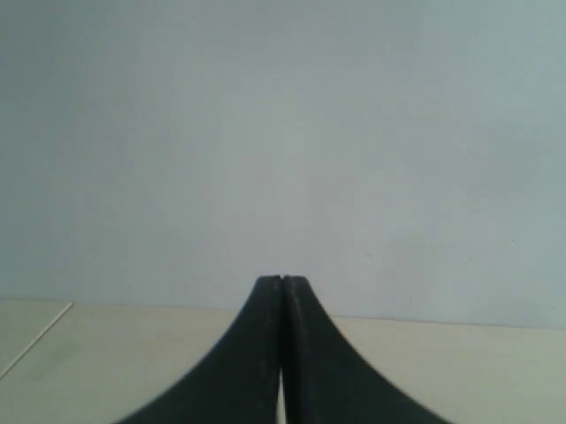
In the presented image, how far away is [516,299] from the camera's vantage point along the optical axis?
743 mm

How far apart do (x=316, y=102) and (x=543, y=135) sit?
334 mm

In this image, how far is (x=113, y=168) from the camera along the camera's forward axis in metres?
0.682

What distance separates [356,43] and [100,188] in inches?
17.65

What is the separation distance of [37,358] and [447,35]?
73.4cm

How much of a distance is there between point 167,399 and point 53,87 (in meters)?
0.681

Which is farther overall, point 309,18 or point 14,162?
point 14,162

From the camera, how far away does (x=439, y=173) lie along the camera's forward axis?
2.186 feet

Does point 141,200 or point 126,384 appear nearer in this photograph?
point 126,384

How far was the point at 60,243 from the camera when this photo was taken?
73.3 centimetres

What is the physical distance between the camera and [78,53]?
0.621 m

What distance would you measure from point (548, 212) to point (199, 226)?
551 mm

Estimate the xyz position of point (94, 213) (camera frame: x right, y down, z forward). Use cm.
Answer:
(-30.4, 3.4, 71.1)

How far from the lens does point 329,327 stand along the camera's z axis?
3.51 inches

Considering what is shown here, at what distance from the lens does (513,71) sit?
61.0 centimetres

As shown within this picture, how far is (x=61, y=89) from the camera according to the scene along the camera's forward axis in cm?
64.0

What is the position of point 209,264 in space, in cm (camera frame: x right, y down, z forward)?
(-12.3, 12.3, 73.9)

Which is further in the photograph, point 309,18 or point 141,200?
point 141,200

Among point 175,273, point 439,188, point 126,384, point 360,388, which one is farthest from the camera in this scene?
point 175,273

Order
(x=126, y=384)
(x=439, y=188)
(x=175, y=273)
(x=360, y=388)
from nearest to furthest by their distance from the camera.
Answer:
(x=360, y=388) → (x=126, y=384) → (x=439, y=188) → (x=175, y=273)

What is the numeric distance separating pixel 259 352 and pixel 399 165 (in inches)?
24.29

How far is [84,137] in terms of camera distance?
2.181 feet

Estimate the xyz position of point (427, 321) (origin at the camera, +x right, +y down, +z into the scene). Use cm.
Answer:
(25.5, 22.5, 76.6)
